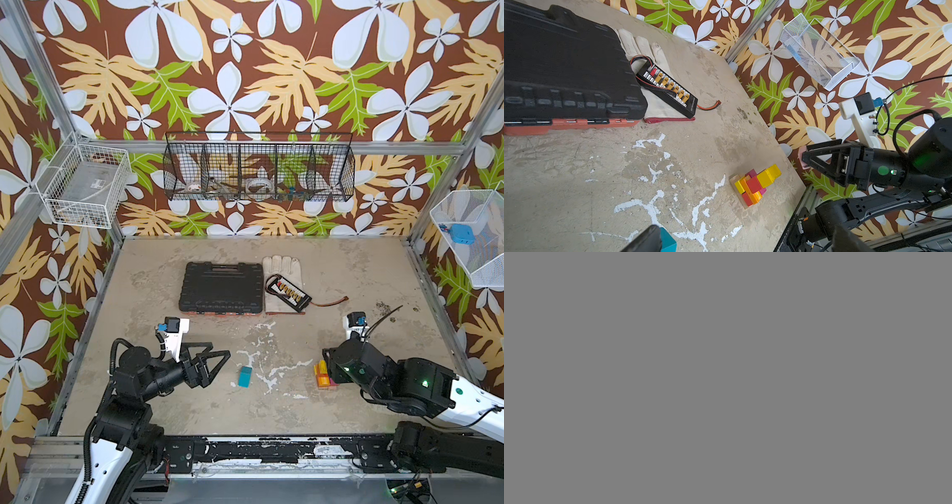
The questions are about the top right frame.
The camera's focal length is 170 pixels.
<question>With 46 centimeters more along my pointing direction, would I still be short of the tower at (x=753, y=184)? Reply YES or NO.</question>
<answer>NO</answer>
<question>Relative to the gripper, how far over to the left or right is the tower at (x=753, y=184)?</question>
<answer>right 1.9 centimeters</answer>
